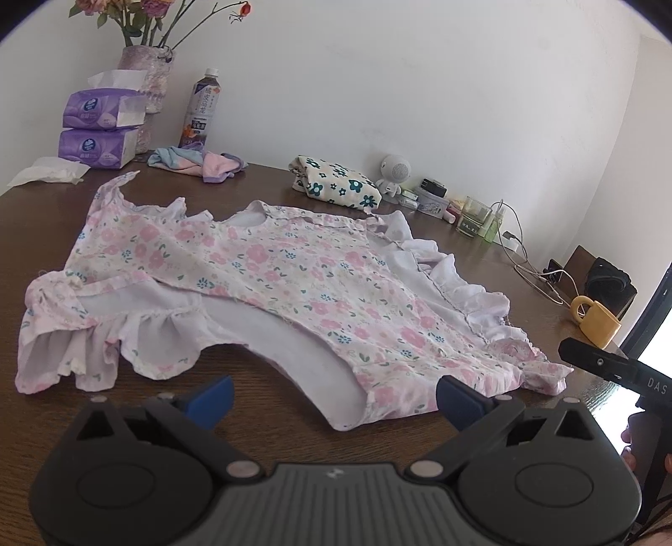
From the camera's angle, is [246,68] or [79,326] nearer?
[79,326]

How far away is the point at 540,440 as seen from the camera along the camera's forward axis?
61 mm

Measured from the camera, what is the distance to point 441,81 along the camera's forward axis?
699mm

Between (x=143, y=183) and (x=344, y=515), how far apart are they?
1.666 feet

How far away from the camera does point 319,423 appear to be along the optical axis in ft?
0.587

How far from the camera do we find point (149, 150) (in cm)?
55.6

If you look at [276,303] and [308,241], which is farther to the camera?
[308,241]

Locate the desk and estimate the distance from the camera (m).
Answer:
(269, 403), 0.178 m

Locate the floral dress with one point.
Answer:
(269, 269)

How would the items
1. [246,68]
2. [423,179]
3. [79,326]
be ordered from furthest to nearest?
1. [423,179]
2. [246,68]
3. [79,326]

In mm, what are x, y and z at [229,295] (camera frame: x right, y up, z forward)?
(-84, 7, 238)

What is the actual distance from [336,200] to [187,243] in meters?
0.363

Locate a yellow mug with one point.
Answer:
(597, 321)

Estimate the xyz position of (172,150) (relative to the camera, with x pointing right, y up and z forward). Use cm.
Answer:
(-31.5, 29.7, 49.1)

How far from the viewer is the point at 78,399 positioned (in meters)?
0.123

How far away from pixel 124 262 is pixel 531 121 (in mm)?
1284

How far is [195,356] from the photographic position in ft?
0.555

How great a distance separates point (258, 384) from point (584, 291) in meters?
1.463

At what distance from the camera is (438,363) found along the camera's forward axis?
0.828 ft

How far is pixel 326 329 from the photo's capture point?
0.251m
